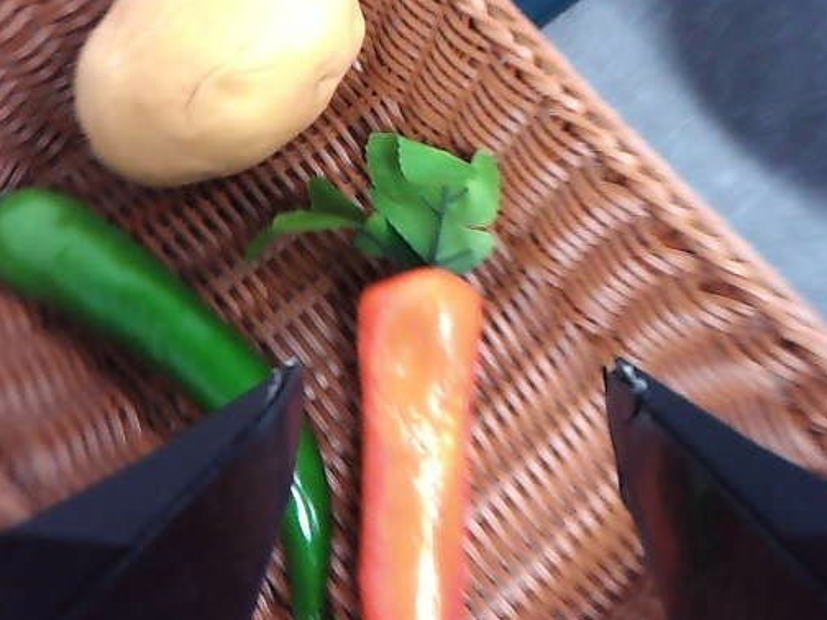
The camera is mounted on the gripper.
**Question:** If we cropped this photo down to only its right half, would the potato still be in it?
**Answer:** no

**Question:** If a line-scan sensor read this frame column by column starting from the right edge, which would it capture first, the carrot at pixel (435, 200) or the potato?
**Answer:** the carrot

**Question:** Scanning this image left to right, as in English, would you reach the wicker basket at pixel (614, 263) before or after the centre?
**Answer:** after

